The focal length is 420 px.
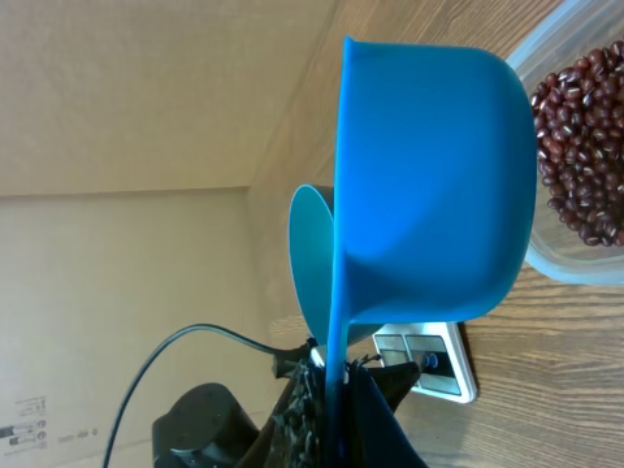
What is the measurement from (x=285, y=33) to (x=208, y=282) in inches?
28.92

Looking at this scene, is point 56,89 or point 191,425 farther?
point 56,89

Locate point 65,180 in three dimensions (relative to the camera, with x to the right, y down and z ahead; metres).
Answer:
(-0.518, -0.114, 0.928)

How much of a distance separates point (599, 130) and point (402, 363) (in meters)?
0.322

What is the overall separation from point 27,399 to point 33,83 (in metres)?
0.728

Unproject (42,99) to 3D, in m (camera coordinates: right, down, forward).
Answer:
(-0.394, -0.198, 0.646)

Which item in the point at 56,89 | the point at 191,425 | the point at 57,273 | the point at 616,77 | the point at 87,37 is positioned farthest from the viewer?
the point at 57,273

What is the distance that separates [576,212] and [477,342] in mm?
184

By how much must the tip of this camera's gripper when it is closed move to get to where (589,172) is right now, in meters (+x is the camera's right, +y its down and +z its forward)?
(0.125, -0.064, 0.095)

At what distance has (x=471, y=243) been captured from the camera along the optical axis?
80 millimetres

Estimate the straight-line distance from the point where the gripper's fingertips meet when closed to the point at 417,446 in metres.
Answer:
0.440

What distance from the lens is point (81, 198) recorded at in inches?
41.04

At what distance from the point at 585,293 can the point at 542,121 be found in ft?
0.383

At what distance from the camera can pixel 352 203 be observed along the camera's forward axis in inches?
3.15

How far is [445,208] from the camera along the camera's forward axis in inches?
3.13

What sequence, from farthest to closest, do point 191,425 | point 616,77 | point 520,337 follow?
point 191,425 > point 520,337 > point 616,77

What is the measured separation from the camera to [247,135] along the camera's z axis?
2.848 feet

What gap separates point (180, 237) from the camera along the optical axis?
44.31 inches

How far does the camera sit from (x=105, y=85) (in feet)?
2.086

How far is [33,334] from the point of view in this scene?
0.987 meters

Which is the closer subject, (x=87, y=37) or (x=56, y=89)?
(x=87, y=37)

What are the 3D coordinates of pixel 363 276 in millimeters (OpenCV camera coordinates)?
(10, 8, 83)

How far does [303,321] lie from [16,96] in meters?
0.586

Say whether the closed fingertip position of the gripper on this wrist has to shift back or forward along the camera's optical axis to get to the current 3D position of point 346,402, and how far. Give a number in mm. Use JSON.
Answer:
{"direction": "back", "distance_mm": 18}

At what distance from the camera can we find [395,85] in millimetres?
82

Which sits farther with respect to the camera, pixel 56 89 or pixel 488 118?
pixel 56 89

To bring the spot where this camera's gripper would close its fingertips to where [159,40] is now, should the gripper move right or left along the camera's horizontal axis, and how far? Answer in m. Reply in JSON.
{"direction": "left", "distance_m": 0.203}
